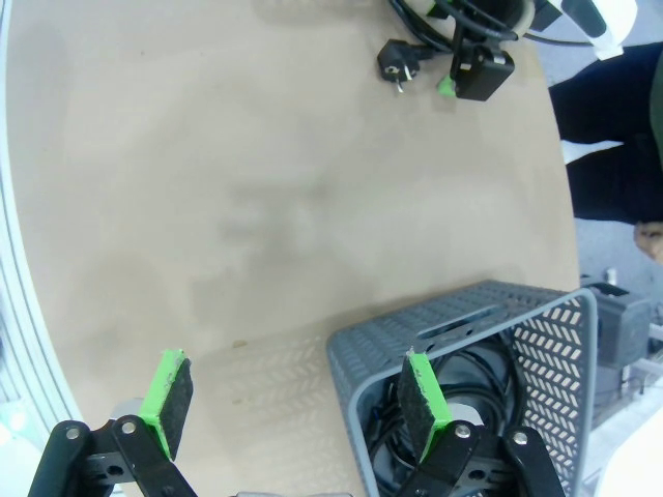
* **lens-to-pixel (457, 70) distance (millimetres):** 278
* **pixel (172, 274)–pixel (598, 346) distance (millimetres):** 1488
* **nearer the camera, pixel (598, 346) or pixel (172, 274):** pixel (172, 274)
* **pixel (587, 118)/pixel (95, 173) closer to camera:** pixel (95, 173)
* **range to pixel (432, 195) (millimetres):** 353
